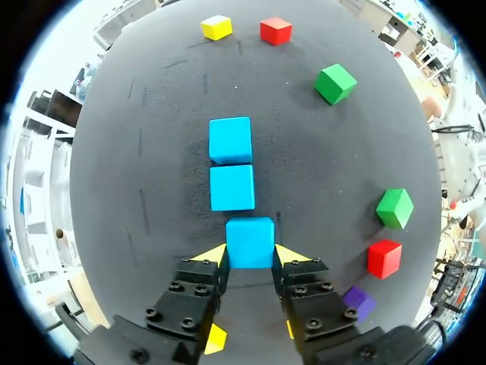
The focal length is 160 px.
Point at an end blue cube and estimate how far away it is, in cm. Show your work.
Position in the image: (230, 133)
Edge pixels: (209, 142), (251, 139)
Size in the image = sqrt((251 - 209)^2 + (142 - 139)^2) = 42 px
Physical size ≈ 3.0 cm
Depth = focal length * physical size / size in the image = 160 * 3.0 / 42 = 11.4 cm
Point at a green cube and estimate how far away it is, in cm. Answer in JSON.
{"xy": [335, 84], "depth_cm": 11.2}
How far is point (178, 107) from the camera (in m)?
0.144
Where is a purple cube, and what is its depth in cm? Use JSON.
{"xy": [357, 299], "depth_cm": 10.5}
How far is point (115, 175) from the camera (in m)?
0.142
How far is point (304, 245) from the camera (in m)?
0.131
